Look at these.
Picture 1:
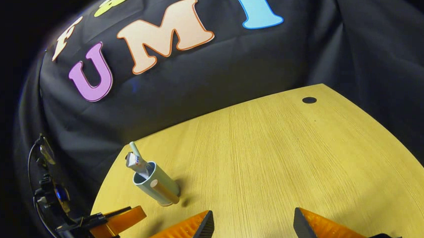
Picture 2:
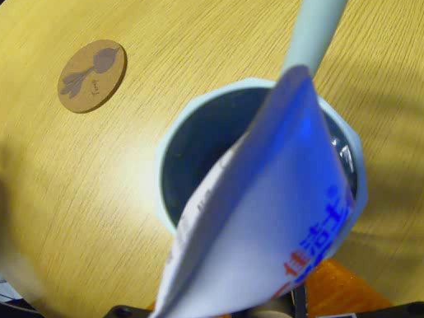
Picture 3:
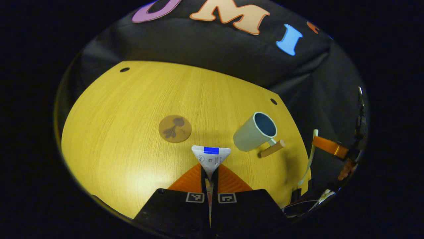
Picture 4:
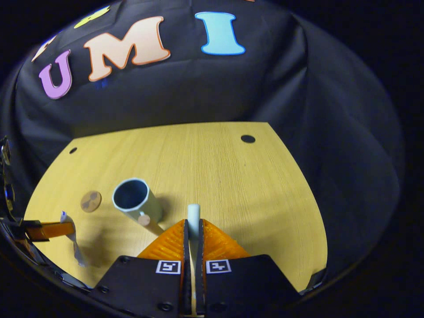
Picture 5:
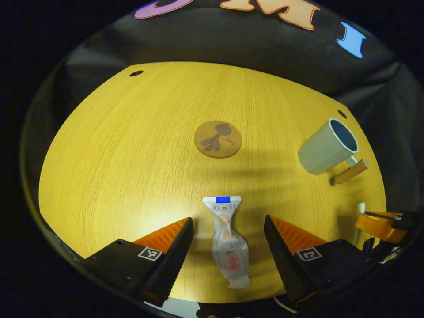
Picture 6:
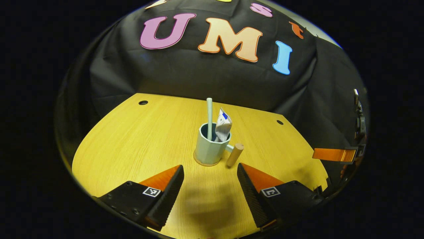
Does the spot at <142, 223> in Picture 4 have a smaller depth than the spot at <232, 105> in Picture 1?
yes
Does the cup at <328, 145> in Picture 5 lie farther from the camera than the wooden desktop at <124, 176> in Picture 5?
no
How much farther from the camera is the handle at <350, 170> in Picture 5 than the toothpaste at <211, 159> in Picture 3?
1.1 inches
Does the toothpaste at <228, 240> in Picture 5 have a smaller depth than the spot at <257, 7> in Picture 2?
yes
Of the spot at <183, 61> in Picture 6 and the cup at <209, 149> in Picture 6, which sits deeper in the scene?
the spot at <183, 61> in Picture 6
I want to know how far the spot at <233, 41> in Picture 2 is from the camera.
8.2 inches
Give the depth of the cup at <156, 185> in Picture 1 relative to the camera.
10.4 inches
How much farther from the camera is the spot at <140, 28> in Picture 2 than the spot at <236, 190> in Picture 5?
1.5 inches
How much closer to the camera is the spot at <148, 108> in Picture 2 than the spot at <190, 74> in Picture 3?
7.8 inches
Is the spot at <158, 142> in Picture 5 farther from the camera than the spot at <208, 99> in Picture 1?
no
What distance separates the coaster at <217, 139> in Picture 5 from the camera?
9.4 inches
